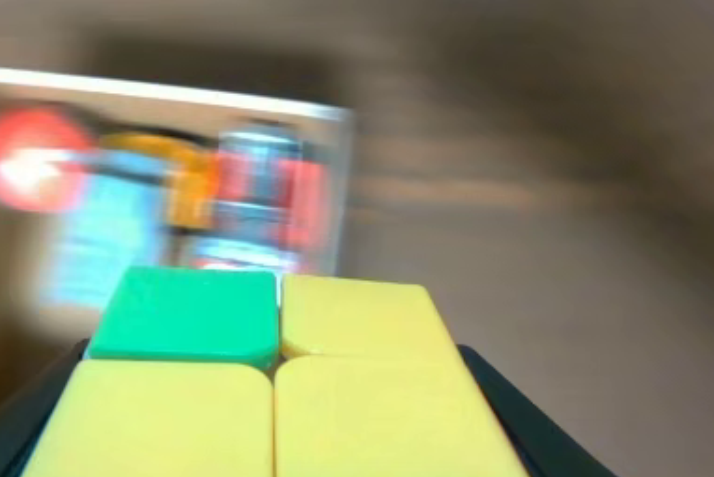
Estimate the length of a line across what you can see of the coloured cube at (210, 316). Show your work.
Physical span ≈ 2.4 cm
Edge pixels: (105, 310), (277, 320)
Apparent span = √((277 - 105)² + (320 - 310)²) = 172 px
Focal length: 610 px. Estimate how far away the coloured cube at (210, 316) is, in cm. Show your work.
Distance = focal length × physical span / apparent span = 610 × 2.4 / 172 = 8.5 cm
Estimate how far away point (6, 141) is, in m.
0.305
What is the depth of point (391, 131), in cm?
36.1
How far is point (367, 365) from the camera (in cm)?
7.5
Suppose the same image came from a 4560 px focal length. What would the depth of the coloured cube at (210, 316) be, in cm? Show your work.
Distance = focal length × physical span / apparent span = 4560 × 2.4 / 172 = 63.6 cm
